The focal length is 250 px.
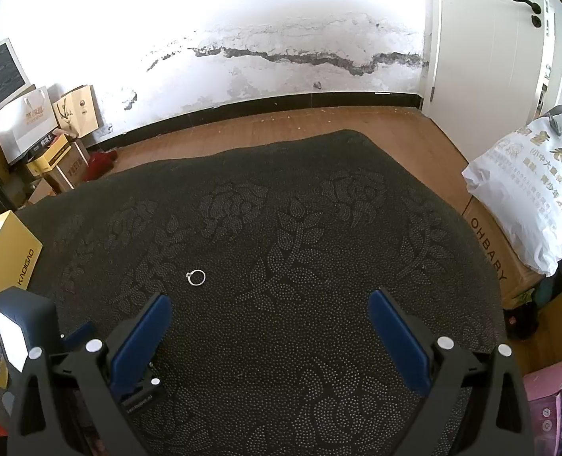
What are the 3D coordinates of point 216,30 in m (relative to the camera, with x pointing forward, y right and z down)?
(1.002, -0.351, -1.117)

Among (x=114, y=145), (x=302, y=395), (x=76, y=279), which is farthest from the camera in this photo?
(x=114, y=145)

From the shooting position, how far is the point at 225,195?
330mm

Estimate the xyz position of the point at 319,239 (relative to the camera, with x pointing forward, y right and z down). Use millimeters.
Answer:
(271, 43, 13)

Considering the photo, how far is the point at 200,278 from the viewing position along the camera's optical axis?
0.252 m

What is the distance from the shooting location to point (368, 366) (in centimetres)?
17.9

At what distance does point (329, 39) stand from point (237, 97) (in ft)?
2.251

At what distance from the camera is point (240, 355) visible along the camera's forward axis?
0.197 m

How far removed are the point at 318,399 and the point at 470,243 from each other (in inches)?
10.32

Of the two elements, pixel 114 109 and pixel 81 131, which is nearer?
pixel 81 131

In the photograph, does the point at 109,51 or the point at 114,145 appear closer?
the point at 109,51

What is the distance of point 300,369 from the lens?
186mm

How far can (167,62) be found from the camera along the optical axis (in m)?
1.099

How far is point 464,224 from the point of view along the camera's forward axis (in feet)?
0.900

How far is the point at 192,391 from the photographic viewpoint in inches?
6.88

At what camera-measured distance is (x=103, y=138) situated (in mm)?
1382

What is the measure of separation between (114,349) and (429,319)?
0.249m

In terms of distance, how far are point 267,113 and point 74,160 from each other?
1334mm

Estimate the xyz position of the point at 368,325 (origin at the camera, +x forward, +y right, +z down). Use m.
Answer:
(0.204, 0.082, 0.090)

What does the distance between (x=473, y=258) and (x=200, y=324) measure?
32.3cm

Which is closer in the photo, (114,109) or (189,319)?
(189,319)

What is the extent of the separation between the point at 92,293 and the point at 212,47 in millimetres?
1418

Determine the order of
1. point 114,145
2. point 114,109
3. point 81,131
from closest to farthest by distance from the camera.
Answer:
point 81,131 → point 114,109 → point 114,145
